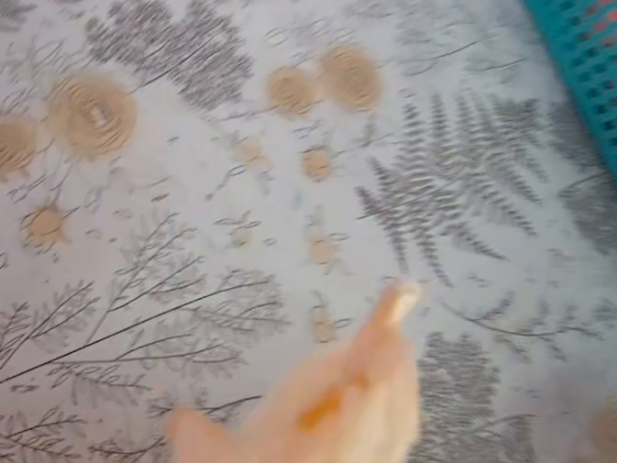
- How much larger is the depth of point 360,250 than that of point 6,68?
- 62 mm
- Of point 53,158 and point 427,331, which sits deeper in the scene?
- Point 427,331
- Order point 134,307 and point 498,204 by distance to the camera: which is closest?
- Point 134,307
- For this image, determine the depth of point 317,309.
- 307 mm
